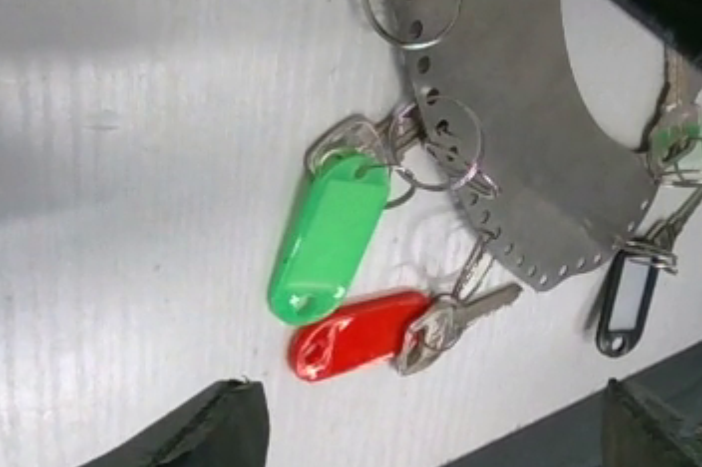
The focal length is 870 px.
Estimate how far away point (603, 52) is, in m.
0.258
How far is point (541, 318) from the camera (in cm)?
31.5
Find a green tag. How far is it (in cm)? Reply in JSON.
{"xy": [342, 202], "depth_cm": 21.0}
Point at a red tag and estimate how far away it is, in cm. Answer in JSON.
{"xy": [353, 336], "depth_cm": 24.4}
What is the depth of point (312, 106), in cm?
19.6
